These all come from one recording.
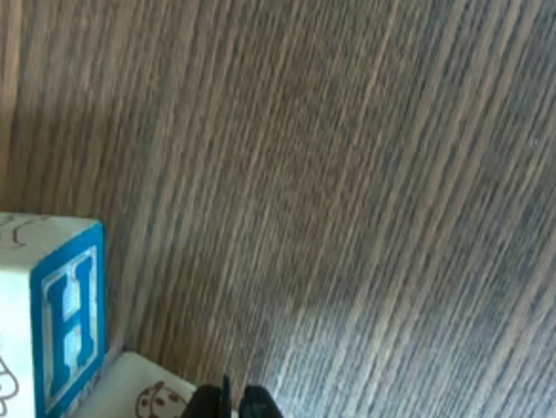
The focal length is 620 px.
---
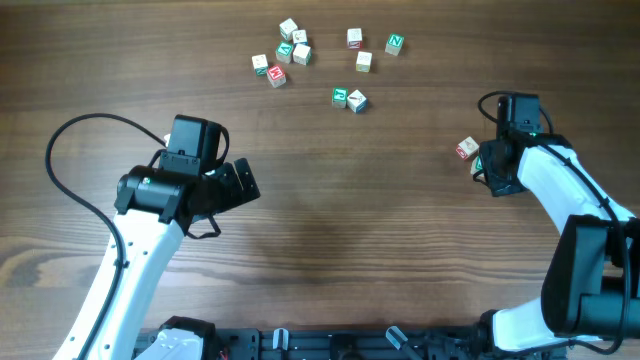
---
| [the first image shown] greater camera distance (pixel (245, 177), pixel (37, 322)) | pixel (245, 177) |
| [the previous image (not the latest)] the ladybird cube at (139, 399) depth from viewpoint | 11.2cm |
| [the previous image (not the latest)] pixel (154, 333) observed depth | 12.2cm |
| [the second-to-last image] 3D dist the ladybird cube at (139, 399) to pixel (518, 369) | 7.0cm |
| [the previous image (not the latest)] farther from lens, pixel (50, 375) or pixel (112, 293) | pixel (112, 293) |
